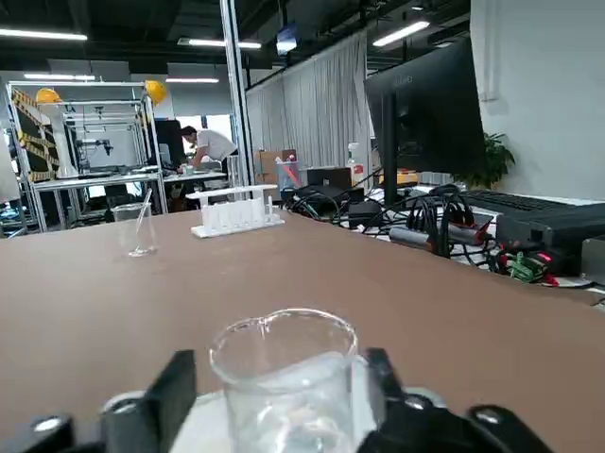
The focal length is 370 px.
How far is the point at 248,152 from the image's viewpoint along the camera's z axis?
1.310 m

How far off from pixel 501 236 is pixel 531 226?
7.3 centimetres

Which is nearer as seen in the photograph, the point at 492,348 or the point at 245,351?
the point at 245,351

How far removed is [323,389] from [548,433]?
0.179 meters

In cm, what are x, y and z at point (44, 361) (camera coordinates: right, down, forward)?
(-25.3, 13.1, 35.5)

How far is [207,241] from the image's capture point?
80.9 centimetres

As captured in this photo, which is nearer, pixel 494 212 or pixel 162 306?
pixel 162 306

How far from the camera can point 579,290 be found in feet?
1.322

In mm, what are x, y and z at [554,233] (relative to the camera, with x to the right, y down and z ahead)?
(356, 8, 515)

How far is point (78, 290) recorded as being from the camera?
21.90 inches

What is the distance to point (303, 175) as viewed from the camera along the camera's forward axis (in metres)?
1.279

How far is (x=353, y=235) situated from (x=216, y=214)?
33.4cm

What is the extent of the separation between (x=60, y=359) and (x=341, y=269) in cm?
36.2

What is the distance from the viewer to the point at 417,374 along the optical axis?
0.961 feet

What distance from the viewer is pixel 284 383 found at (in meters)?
0.136

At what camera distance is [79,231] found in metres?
1.066

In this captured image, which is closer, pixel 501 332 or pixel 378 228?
pixel 501 332
